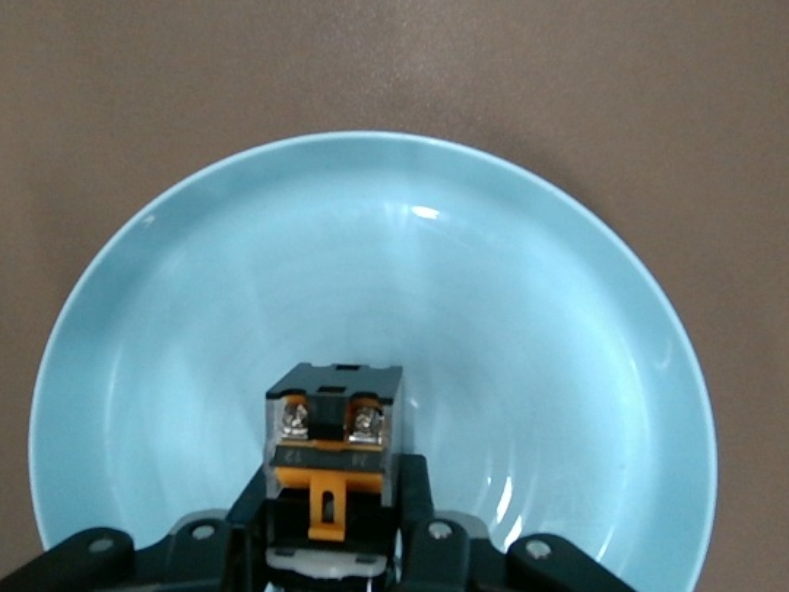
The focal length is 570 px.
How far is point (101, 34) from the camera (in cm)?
16.1
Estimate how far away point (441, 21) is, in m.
0.156
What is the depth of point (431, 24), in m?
0.156
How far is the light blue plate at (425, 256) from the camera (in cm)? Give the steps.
Actual span ≈ 17.1 cm
Edge pixels: (57, 321), (706, 394)
Span in the image = √((706 − 57)² + (394 − 321)²) = 653 px
Distance from the camera = focal length × actual span ÷ span in the image = 570 × 17.1 ÷ 653 = 14.9 cm
